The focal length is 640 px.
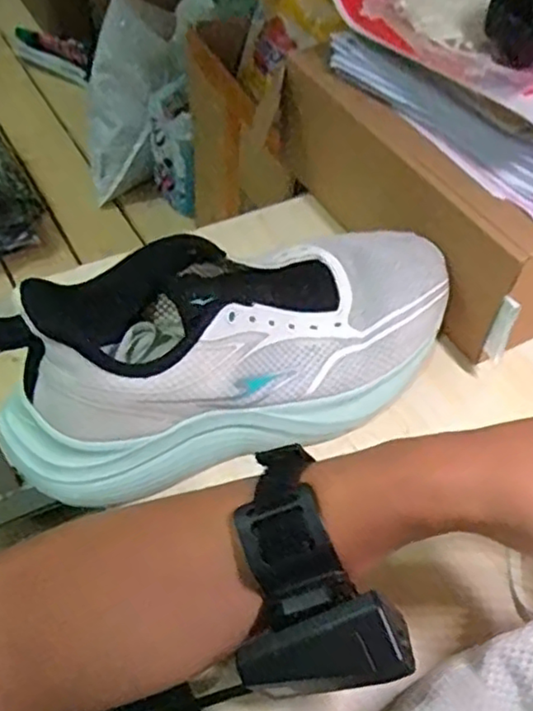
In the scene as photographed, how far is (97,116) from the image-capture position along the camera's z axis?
1083 millimetres

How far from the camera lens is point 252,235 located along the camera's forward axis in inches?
21.42

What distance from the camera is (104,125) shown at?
1.059 metres

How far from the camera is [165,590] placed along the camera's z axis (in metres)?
0.263

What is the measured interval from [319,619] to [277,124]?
407 millimetres

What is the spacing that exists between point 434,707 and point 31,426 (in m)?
0.226

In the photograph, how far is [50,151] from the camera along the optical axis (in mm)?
1178

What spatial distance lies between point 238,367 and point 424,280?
13.5 cm

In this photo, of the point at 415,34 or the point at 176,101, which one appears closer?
the point at 415,34

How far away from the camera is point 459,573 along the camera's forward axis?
33.6 cm

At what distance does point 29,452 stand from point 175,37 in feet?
2.741

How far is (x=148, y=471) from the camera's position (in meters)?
0.338

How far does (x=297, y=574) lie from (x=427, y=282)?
0.687 feet

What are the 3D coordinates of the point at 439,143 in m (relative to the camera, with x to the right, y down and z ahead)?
(0.109, -0.128, 0.451)

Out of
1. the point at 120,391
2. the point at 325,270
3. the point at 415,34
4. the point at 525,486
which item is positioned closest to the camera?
the point at 525,486

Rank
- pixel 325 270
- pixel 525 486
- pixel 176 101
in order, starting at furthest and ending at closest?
1. pixel 176 101
2. pixel 325 270
3. pixel 525 486

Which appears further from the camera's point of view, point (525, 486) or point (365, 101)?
point (365, 101)

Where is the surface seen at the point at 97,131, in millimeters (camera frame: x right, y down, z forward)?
(-268, -335, 1073)

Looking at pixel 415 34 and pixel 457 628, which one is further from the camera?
pixel 415 34

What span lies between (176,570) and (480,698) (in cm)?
13.3

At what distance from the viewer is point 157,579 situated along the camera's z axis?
26.3 cm

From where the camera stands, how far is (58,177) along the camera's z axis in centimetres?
120.2

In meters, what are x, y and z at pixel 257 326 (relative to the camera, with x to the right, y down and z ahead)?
(-0.005, -0.011, 0.345)
